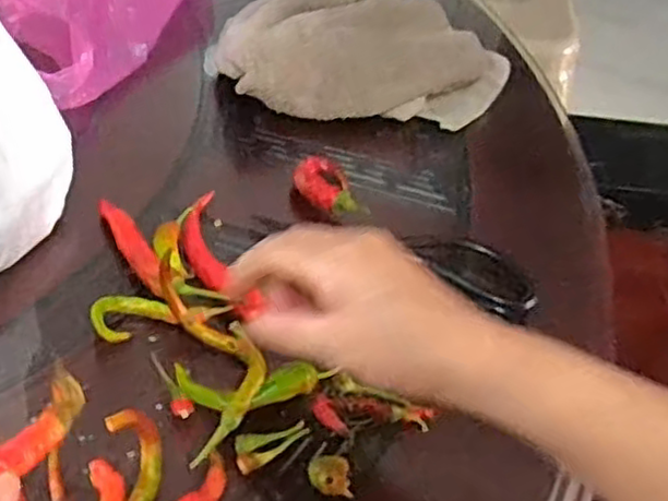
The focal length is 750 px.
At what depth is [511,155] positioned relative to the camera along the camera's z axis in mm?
1070

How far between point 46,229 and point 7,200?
4.9 cm

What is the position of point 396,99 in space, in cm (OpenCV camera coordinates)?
(4.7, -12.2, 62.2)

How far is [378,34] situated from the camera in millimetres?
634

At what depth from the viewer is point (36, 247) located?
0.490 metres

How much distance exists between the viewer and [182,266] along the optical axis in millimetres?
473

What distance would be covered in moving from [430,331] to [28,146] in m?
0.278

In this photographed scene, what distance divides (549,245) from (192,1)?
583 millimetres

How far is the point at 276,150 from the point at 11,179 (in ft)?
0.740

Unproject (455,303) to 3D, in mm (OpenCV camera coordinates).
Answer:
(51, 23, 357)

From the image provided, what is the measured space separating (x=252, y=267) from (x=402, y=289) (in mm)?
73

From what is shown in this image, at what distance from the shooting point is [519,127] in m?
1.035

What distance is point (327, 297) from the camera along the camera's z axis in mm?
351

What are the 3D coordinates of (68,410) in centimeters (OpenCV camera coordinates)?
(-10.8, 6.6, 29.9)

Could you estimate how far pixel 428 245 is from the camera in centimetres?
51.1

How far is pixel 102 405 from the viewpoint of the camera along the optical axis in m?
0.431

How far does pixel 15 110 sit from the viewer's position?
17.57 inches
